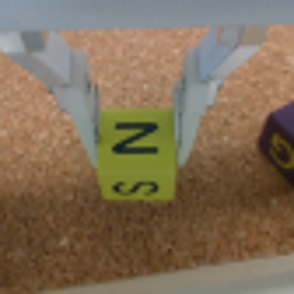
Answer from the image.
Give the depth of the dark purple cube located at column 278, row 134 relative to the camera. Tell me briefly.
I'd estimate 0.197 m.

